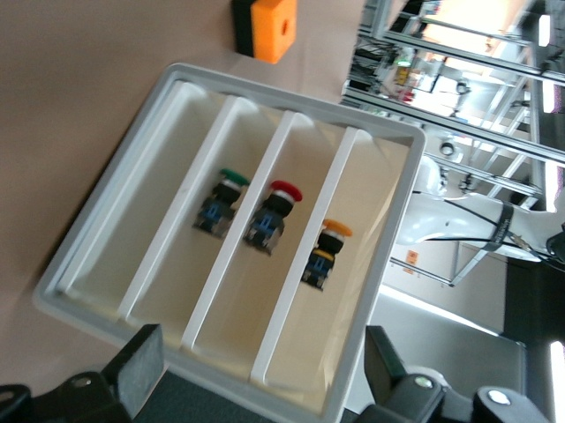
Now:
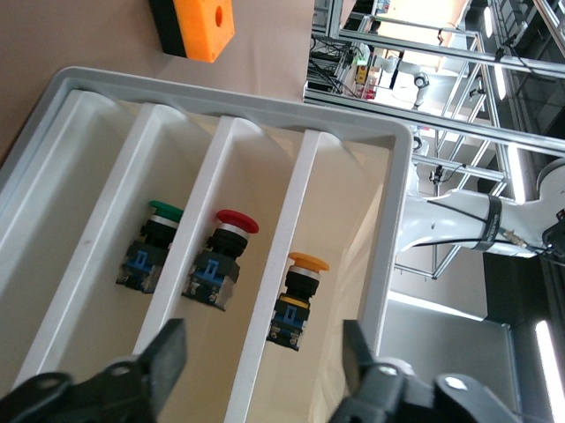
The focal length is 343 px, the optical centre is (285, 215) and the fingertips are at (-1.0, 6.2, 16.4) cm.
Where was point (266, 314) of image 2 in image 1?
[302, 262]
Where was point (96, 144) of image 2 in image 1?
[186, 122]
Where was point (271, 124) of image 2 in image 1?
[321, 120]
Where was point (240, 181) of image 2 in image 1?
[291, 161]
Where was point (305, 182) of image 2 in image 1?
[342, 166]
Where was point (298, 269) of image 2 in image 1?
[329, 231]
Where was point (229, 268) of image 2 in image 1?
[278, 224]
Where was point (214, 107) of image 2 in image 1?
[280, 103]
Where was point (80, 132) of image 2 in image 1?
[177, 112]
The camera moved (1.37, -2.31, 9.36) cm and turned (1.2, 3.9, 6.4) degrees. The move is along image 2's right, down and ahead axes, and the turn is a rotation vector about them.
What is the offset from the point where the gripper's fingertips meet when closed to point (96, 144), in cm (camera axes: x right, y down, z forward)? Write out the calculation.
In image 1: (186, 122)
Lens distortion: small
Corrected for the turn = (186, 122) rotated by (-1.2, -3.9, -6.4) degrees = (151, 141)
Parallax in x = 151 - 96 = 55 px
Pixels from centre = 151 - 285 = -134 px
Depth = (focal length · move right - pixels from centre · move ahead) / parallax = (343 · 1.37 - (-134) · 9.36) / 55 = (469.91 - (-1254.24)) / 55 = 1724.15 / 55 = 31.3 cm
Right of the camera ≈ -17.4 cm
Down from the camera ≈ -6.5 cm
Offset = (right, down, depth) - fingertips = (-17.4, -6.5, 31.3) - (-1.0, 6.2, 16.4) = (-16.4, -12.7, 14.9) cm
Would the fingertips close on that exact spot? no
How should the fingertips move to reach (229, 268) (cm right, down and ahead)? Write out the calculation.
In image 1: (278, 224)
Lens distortion: small
Corrected for the turn = (278, 224) rotated by (-1.2, -3.9, -6.4) degrees = (256, 233)
Parallax in y = 233 - 268 = -35 px
Pixels from centre = 233 - 215 = 18 px
Depth = (focal length · move down - pixels from centre · move ahead) / parallax = (343 · (-2.31) - 18 · 9.36) / (-35) = (-792.33 - 168.48) / (-35) = -960.81 / (-35) = 27.5 cm
Right of the camera = (x - centre x) · depth / focal length = (229 - 285) · 27.5 / 343 = -4.5 cm
Down from the camera = (y - centre y) · depth / focal length = (268 - 215) · 27.5 / 343 = 4.2 cm
Offset = (right, down, depth) - fingertips = (-4.5, 4.2, 27.5) - (-1.0, 6.2, 16.4) = (-3.5, -2.0, 11.1) cm
Would the fingertips close on that exact spot? no
